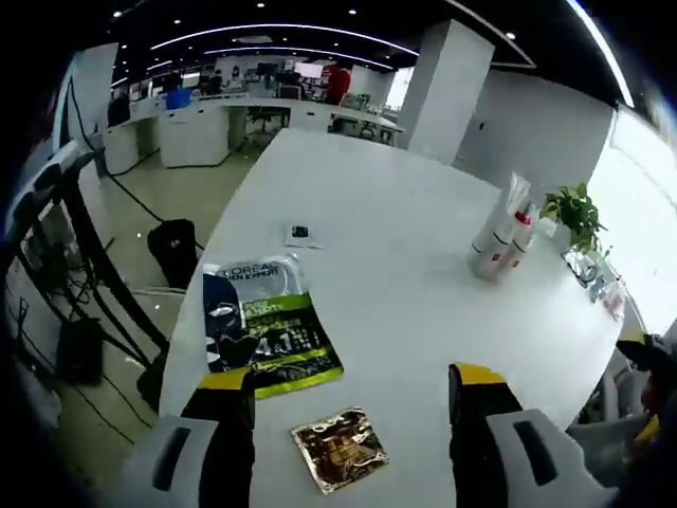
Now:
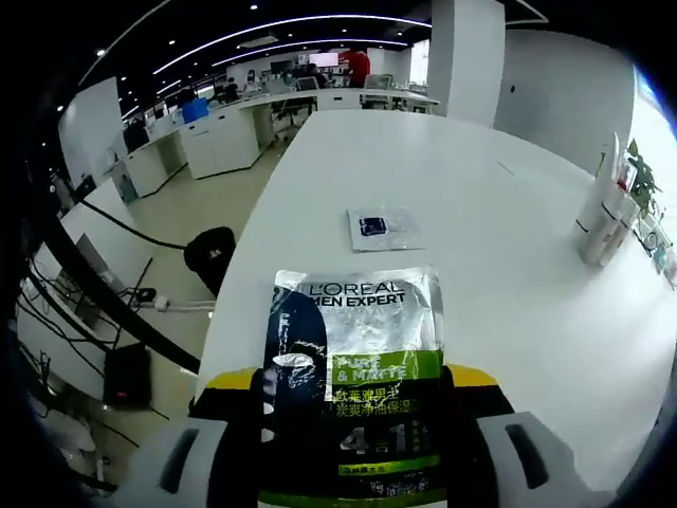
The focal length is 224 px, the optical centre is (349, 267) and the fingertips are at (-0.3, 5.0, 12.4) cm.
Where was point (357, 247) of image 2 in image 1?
[287, 243]
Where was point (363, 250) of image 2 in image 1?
[291, 245]
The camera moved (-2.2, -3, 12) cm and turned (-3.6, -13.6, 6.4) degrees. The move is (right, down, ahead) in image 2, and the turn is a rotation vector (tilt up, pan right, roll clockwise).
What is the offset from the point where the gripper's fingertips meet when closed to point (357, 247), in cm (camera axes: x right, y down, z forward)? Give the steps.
In image 1: (287, 243)
Lens distortion: small
Corrected for the turn = (287, 243) rotated by (3.6, 13.6, -6.4) degrees = (338, 234)
Parallax in x = 338 - 357 = -19 px
Pixels from centre = 338 - 349 = -11 px
Depth = (focal length * move right - pixels from centre * move ahead) / parallax = (224 * (-2.2) - (-11) * 12) / (-19) = (-492.8 - (-132)) / (-19) = -360.8 / (-19) = 19.0 cm
Right of the camera = (x - centre x) * depth / focal length = (357 - 349) * 19.0 / 224 = 0.7 cm
Down from the camera = (y - centre y) * depth / focal length = (247 - 267) * 19.0 / 224 = -1.7 cm
Offset = (right, down, depth) - fingertips = (0.7, -1.7, 19.0) - (-0.3, 5.0, 12.4) = (1.0, -6.7, 6.6) cm
Would the fingertips close on that exact spot? no
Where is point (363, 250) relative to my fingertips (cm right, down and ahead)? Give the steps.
In image 1: (291, 245)
Lens distortion: too large to triangulate
Depth ≈ 18.0 cm
Right of the camera = (x - centre x) * depth / focal length = (363 - 349) * 18.0 / 224 = 1.1 cm
Down from the camera = (y - centre y) * depth / focal length = (250 - 267) * 18.0 / 224 = -1.4 cm
Offset = (right, down, depth) - fingertips = (1.1, -1.4, 18.0) - (-0.3, 5.0, 12.4) = (1.4, -6.4, 5.6) cm
Would the fingertips close on that exact spot? no
